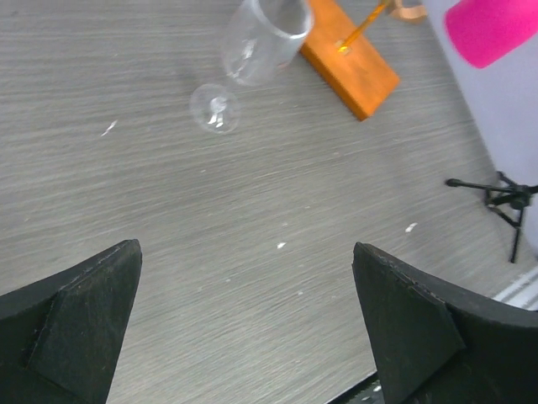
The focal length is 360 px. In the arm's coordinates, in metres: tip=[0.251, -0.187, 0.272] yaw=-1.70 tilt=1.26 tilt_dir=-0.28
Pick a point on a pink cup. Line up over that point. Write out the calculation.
Pink cup: pixel (491, 25)
Where the gripper would land: (142, 300)
Offset right in the picture: about 0.294 m
Offset up in the picture: about 0.274 m
Picture right, in the arm's axes = (cos(yaw), sin(yaw)) = (cos(-1.70), sin(-1.70)) = (-0.129, -0.992)
Picture up, in the arm's axes = (-sin(yaw), cos(yaw)) = (0.992, -0.129)
Move = offset right * picture right + offset up * picture up = 0.294 * (-0.129, -0.992) + 0.274 * (0.992, -0.129) = (0.234, -0.327) m
New position = tip + move = (0.251, -0.187) + (0.234, -0.327) = (0.485, -0.514) m
Distance to move = sqrt(0.234^2 + (-0.327)^2) = 0.402 m
Lined up already (within 0.02 m)? 0.402 >= 0.02, so no
